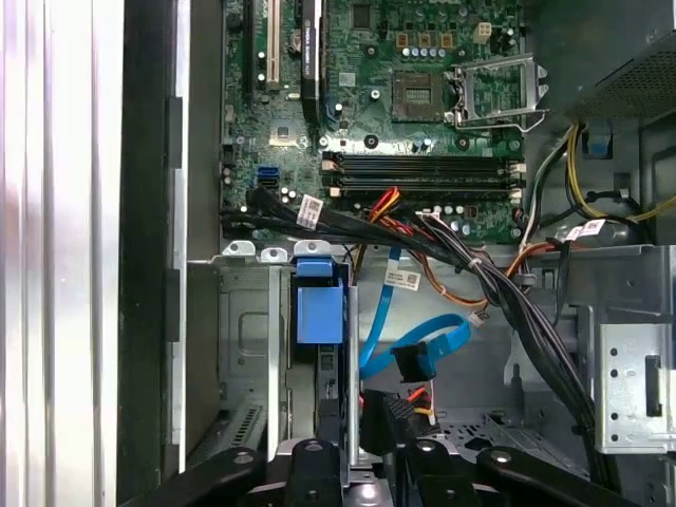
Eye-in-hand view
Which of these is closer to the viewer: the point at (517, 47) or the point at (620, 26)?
the point at (620, 26)
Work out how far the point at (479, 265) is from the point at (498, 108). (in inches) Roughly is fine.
6 inches
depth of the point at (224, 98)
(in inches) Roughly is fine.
13 inches
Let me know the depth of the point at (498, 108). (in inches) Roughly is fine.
14 inches
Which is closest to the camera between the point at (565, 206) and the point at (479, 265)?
the point at (479, 265)
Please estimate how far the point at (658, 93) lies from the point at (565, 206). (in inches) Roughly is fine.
4 inches
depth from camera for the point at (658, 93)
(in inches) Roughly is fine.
11 inches
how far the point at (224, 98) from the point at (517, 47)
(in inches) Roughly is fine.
10 inches
